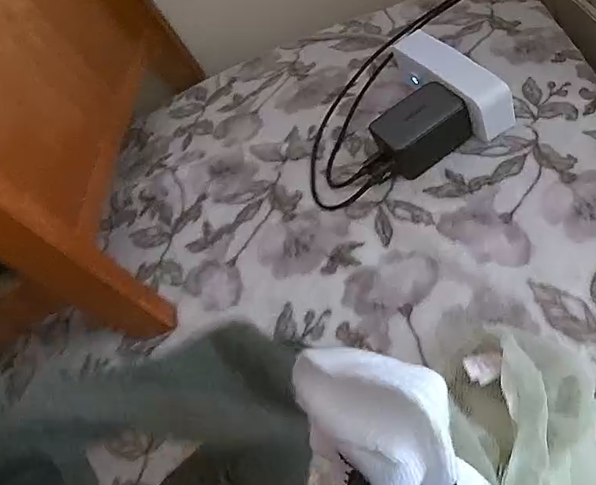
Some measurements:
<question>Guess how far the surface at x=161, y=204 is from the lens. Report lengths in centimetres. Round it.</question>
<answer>49</answer>
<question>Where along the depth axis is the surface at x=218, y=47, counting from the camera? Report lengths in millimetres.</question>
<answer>595</answer>
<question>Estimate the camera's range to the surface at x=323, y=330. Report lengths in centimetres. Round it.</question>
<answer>32</answer>
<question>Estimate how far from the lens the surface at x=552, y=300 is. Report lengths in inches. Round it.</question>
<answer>10</answer>
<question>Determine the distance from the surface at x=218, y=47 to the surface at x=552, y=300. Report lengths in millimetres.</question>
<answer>511</answer>
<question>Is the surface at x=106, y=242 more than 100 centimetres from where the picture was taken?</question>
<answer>No.</answer>
